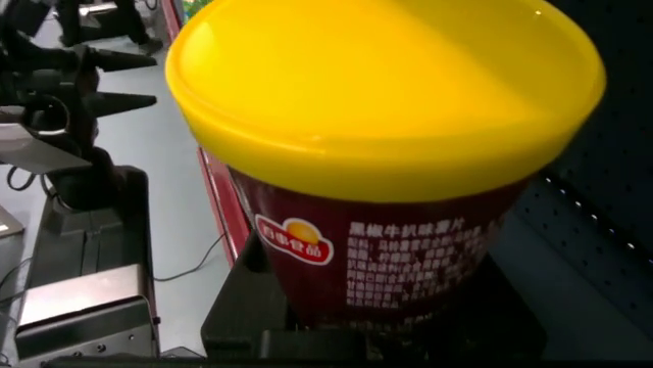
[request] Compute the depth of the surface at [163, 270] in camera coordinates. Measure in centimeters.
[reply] 136.8 cm.
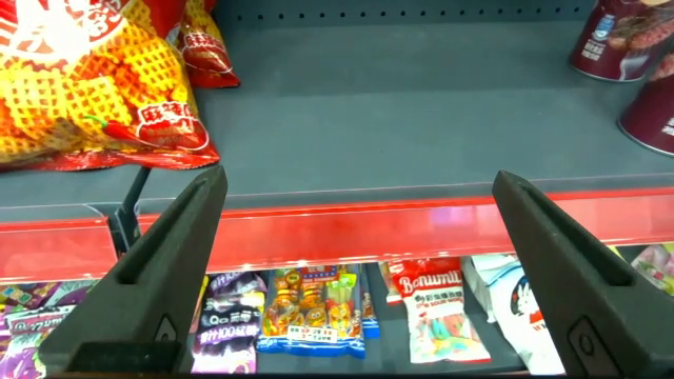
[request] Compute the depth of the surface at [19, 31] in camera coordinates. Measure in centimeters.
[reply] 19.0 cm.
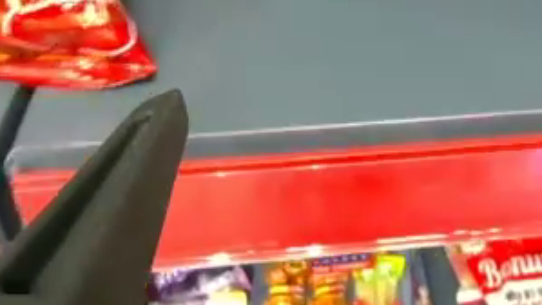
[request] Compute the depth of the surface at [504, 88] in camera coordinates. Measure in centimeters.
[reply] 21.2 cm.
